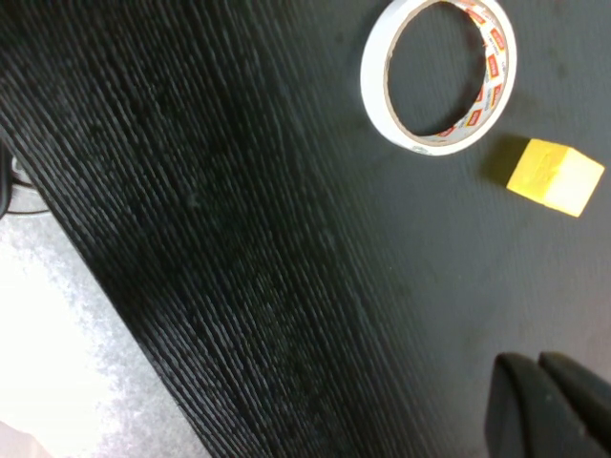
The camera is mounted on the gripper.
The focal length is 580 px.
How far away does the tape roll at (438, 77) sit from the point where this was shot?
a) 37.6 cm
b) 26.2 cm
a) 37.6 cm

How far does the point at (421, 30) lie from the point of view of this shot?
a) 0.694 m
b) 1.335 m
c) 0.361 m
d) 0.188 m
c) 0.361 m

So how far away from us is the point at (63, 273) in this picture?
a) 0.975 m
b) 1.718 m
a) 0.975 m

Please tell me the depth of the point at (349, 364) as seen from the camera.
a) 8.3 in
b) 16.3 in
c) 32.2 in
b) 16.3 in

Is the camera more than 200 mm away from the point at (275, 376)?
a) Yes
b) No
a) Yes

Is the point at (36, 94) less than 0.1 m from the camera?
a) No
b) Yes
a) No

